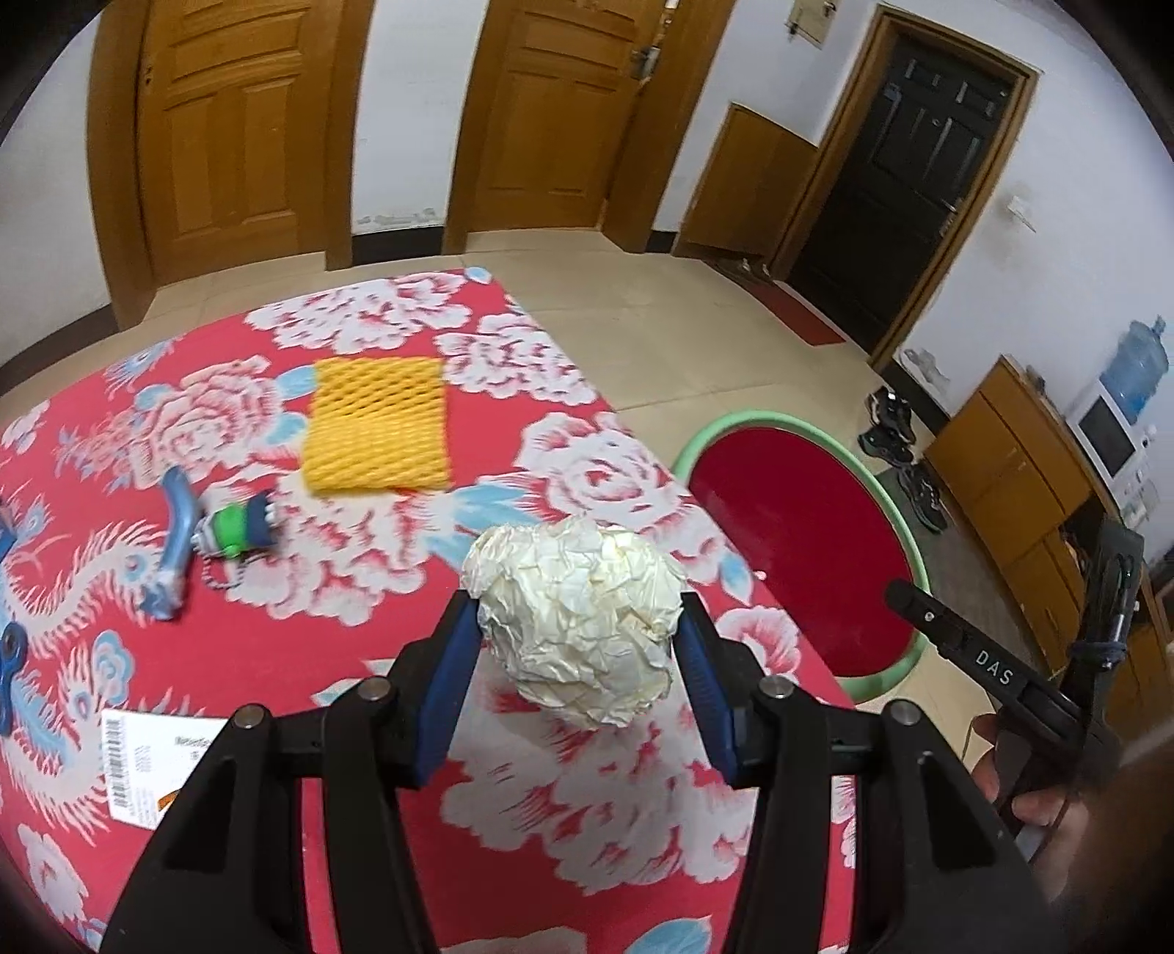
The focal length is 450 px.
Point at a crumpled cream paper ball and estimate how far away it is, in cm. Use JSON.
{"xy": [580, 624], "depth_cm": 9.8}
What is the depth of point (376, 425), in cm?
21.6
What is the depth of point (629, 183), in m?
1.788
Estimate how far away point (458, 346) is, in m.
0.296
